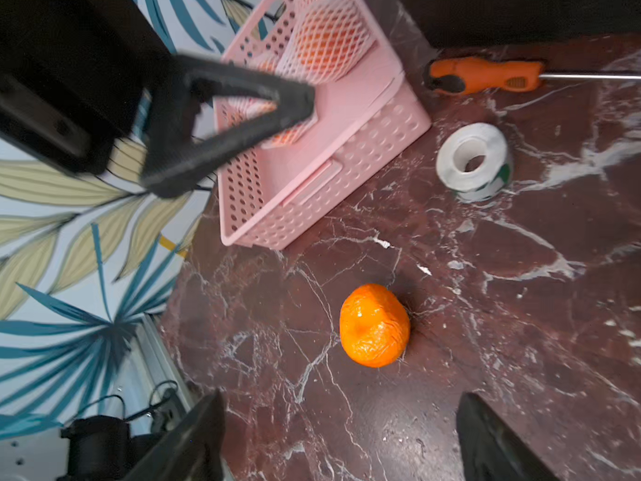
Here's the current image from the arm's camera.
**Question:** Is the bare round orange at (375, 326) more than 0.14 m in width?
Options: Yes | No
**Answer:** No

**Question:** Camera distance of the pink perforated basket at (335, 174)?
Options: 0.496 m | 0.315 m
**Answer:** 0.315 m

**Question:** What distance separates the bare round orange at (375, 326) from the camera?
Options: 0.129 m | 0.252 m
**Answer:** 0.252 m

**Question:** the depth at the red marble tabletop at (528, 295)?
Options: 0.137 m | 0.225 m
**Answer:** 0.225 m

